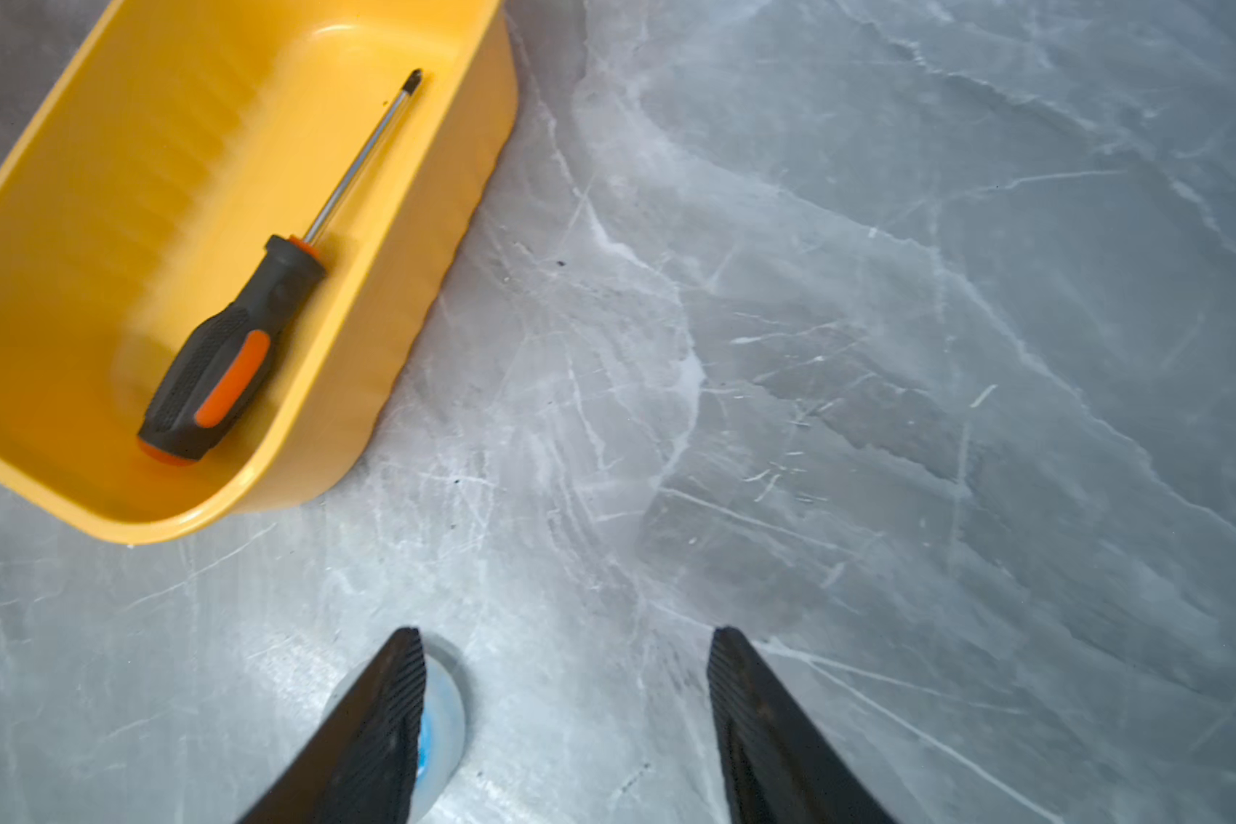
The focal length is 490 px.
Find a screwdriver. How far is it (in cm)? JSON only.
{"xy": [222, 367], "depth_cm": 19.4}
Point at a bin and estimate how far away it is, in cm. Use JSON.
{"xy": [207, 116], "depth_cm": 24.2}
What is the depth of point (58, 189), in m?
0.199
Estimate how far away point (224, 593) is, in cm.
20.4
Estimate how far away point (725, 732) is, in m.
0.086
